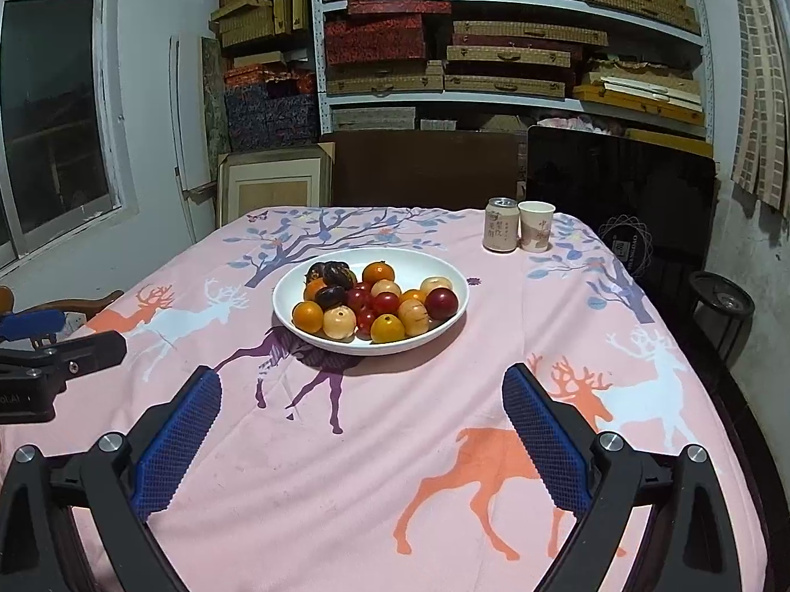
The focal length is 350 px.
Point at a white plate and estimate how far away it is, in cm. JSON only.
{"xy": [413, 267], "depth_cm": 54.3}
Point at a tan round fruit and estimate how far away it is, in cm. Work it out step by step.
Pixel: (413, 314)
Opposite edges: (406, 301), (422, 334)
Size in pixels = √((422 - 406)² + (334 - 301)²) = 37 px
Actual size ≈ 4.1 cm
Depth = focal length × actual size / size in pixels = 350 × 4.1 / 37 = 38.8 cm
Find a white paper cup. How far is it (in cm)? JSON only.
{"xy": [534, 213], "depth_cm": 57.5}
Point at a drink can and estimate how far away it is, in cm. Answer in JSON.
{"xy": [502, 213], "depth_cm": 58.8}
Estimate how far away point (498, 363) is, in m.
0.354
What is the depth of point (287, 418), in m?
0.312
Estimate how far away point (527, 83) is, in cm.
121.9
